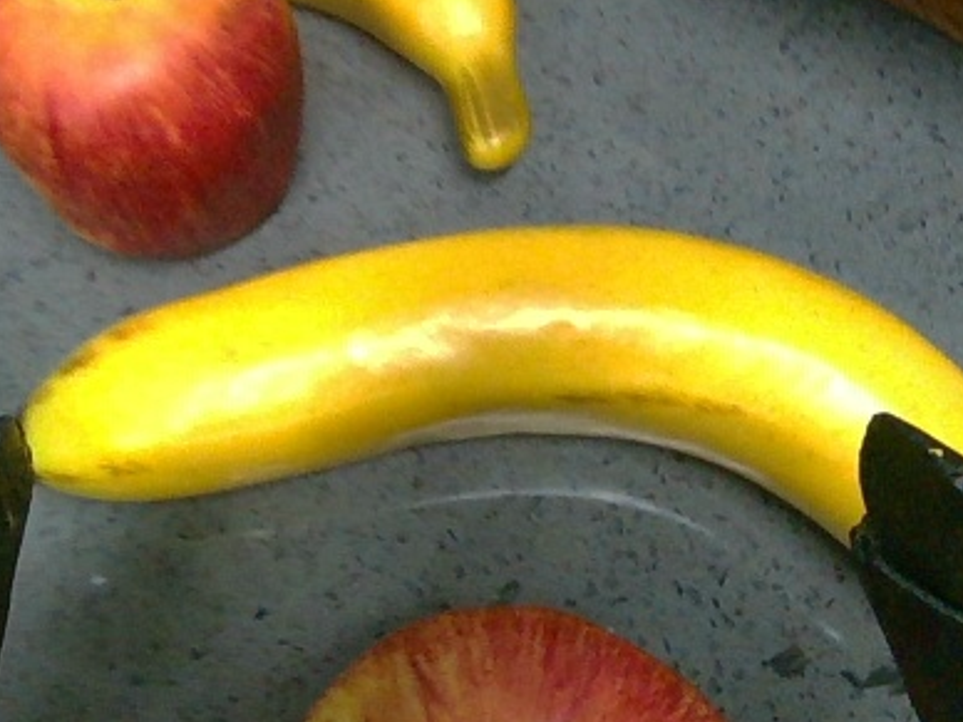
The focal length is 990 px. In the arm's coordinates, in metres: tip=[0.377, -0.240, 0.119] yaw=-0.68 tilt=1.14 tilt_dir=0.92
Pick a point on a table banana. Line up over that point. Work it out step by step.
Table banana: pixel (711, 348)
Spot straight below the gripper: (412, 653)
Offset right in the picture: about 0.054 m
Offset up in the picture: about 0.043 m
Picture right, in the arm's axes = (cos(yaw), sin(yaw)) = (cos(-0.68), sin(-0.68)) = (0.778, -0.629)
Picture up, in the arm's axes = (-sin(yaw), cos(yaw)) = (0.629, 0.778)
Move = offset right * picture right + offset up * picture up = 0.054 * (0.778, -0.629) + 0.043 * (0.629, 0.778) = (0.069, -0.001) m
Target = tip + move = (0.377, -0.240) + (0.069, -0.001) = (0.446, -0.241) m
Length of the move = sqrt(0.069^2 + (-0.001)^2) = 0.069 m
Already lined up (within 0.02 m)? 0.069 >= 0.02, so no
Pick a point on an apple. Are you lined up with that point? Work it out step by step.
Apple: pixel (135, 73)
Spot straight below the gripper: (412, 653)
Offset right in the picture: about -0.050 m
Offset up in the picture: about 0.088 m
Picture right, in the arm's axes = (cos(yaw), sin(yaw)) = (cos(-0.68), sin(-0.68)) = (0.778, -0.629)
Picture up, in the arm's axes = (-sin(yaw), cos(yaw)) = (0.629, 0.778)
Move = offset right * picture right + offset up * picture up = -0.050 * (0.778, -0.629) + 0.088 * (0.629, 0.778) = (0.016, 0.100) m
Target = tip + move = (0.377, -0.240) + (0.016, 0.100) = (0.393, -0.140) m
Length of the move = sqrt(0.016^2 + 0.100^2) = 0.101 m
Lined up (within 0.02 m)? 0.101 >= 0.02, so no
